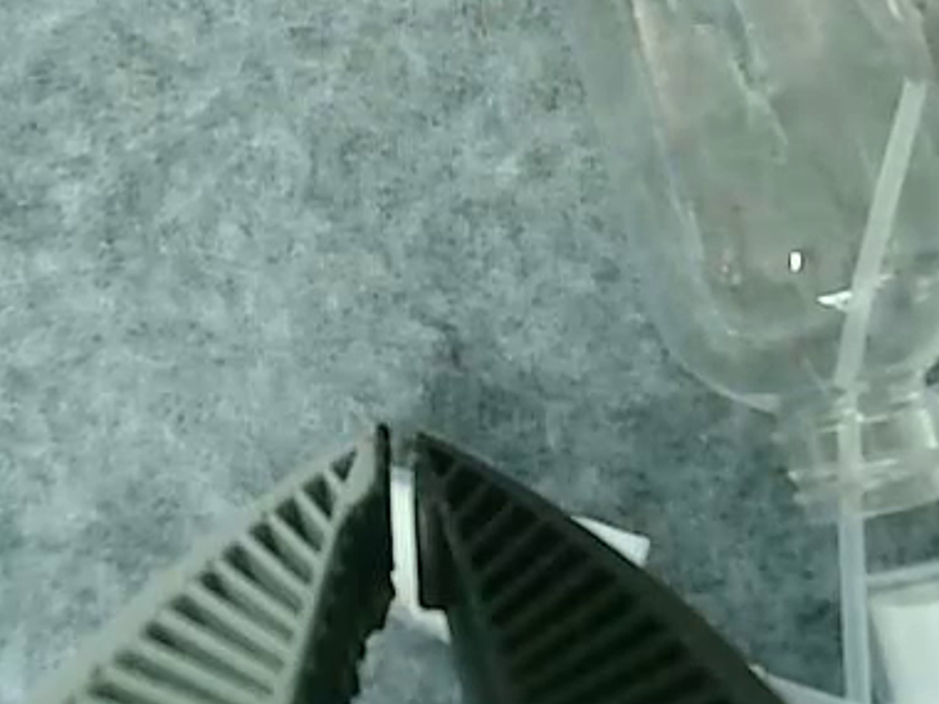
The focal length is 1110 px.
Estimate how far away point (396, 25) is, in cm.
17.0
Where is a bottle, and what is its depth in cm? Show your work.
Pixel: (794, 186)
Edges: (610, 154), (927, 61)
Apparent size = sqrt((927 - 610)^2 + (154 - 61)^2) = 330 px
Actual size: about 4.3 cm
Depth = focal length * actual size / apparent size = 1110 * 4.3 / 330 = 14.5 cm
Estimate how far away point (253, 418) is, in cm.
15.7
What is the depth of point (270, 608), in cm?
10.4
